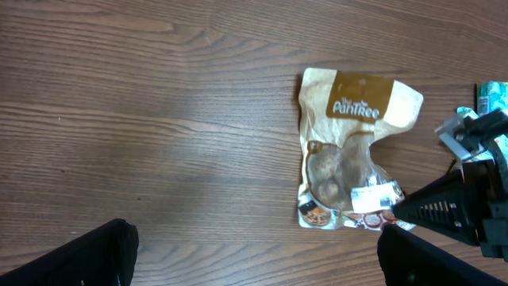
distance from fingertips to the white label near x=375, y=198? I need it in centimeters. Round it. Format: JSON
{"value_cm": 29}

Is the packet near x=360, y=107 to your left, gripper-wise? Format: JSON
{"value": false}

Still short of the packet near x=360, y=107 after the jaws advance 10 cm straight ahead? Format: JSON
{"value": true}

